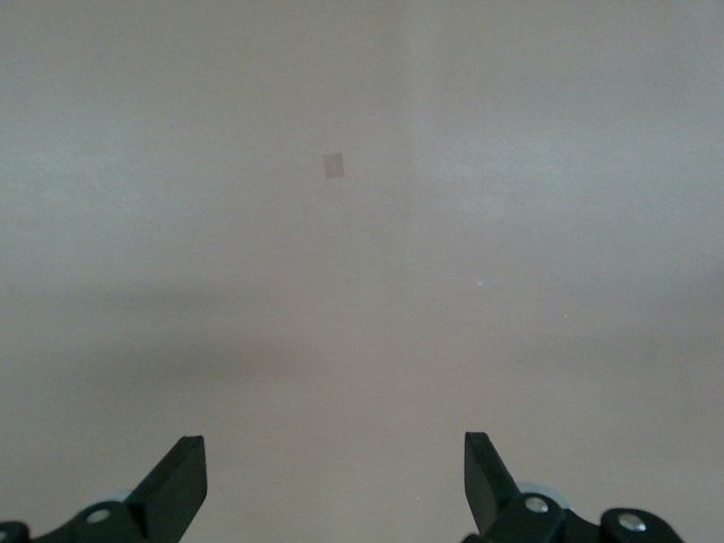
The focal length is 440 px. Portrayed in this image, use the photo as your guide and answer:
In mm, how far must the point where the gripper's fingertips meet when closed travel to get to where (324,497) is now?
519

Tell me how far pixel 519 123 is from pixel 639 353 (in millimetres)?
359

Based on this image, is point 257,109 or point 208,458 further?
point 208,458

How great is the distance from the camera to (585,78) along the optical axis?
0.55 metres

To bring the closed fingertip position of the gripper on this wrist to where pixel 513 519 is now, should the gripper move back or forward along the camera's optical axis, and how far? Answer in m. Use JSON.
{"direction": "back", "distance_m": 0.062}

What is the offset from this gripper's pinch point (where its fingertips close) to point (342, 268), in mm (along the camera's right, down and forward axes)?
(-20, -72, 409)

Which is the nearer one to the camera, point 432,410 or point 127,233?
point 127,233

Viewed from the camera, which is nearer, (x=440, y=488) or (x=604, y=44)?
(x=604, y=44)

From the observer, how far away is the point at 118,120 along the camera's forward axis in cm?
53.3

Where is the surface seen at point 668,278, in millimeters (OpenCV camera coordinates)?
(414, 3, 595)

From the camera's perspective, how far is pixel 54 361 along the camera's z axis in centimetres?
57.0

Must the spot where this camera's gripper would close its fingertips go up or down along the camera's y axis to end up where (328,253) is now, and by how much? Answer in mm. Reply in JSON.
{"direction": "up", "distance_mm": 91}

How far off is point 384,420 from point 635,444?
367 millimetres

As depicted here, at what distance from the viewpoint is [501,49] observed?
543 millimetres

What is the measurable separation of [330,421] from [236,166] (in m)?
0.36

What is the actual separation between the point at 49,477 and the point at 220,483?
9.00 inches

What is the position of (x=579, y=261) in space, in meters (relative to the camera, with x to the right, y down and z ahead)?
(0.288, -0.020, 0.586)

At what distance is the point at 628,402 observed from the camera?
618 mm

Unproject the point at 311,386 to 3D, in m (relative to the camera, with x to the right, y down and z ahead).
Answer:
(-0.073, 0.149, 0.594)

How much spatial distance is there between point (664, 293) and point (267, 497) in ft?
2.03

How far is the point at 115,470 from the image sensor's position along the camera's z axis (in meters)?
0.59

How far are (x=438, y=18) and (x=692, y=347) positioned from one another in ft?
1.85

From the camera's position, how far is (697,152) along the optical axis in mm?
572

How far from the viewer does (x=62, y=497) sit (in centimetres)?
59.6

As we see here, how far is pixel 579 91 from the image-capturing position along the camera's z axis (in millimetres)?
554
